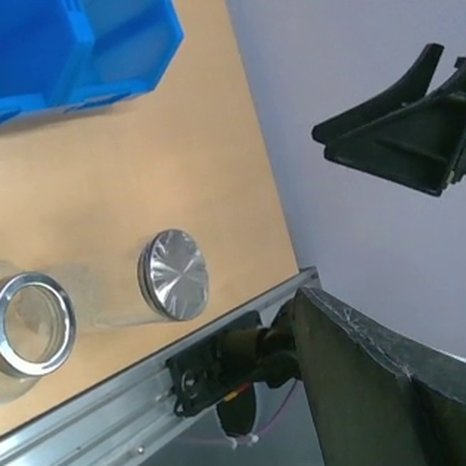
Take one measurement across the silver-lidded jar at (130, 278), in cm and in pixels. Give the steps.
True size ≈ 5.4 cm
Edges: (122, 253), (145, 323)
Size in pixels = √((145 − 122)² + (323 − 253)²) = 74 px
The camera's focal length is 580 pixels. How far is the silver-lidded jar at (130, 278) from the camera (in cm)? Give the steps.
Distance from the camera = focal length × true size / size in pixels = 580 × 5.4 / 74 = 42.3 cm
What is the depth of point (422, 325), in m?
0.847
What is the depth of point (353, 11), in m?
0.819
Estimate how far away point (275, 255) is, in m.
0.868
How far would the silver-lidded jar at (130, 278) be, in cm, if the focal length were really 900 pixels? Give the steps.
Distance from the camera = focal length × true size / size in pixels = 900 × 5.4 / 74 = 65.7 cm
